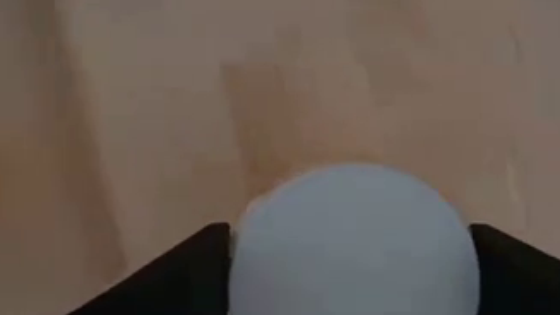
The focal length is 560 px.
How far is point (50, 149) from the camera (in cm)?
18.6
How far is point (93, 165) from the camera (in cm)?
18.8
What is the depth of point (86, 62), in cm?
18.5
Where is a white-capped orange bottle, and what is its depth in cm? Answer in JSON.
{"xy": [353, 307], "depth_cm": 9.6}
